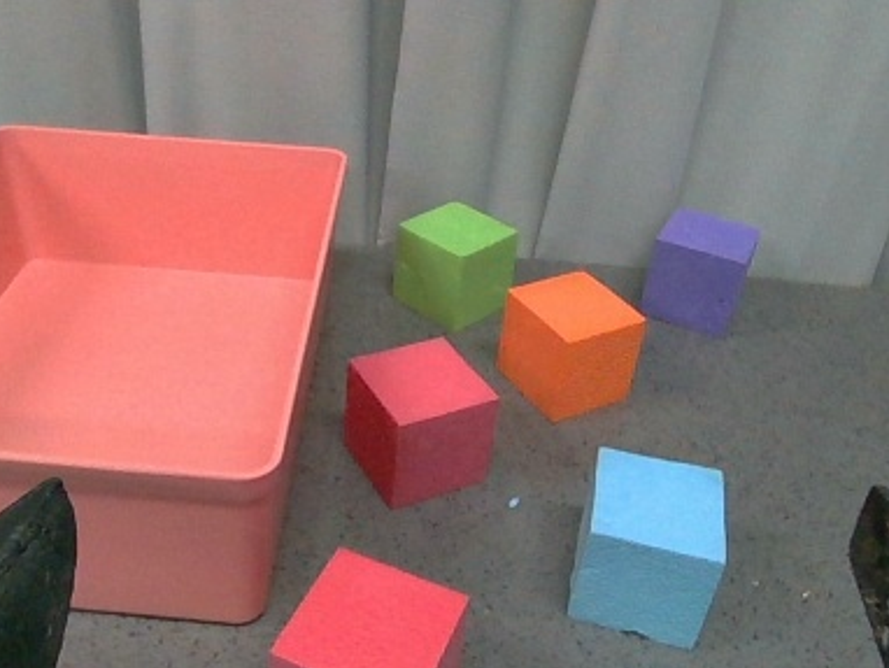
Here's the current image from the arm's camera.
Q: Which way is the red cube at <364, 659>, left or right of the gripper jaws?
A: Left.
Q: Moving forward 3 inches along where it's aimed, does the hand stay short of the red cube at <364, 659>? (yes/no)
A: Yes.
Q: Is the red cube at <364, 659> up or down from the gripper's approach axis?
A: Down.
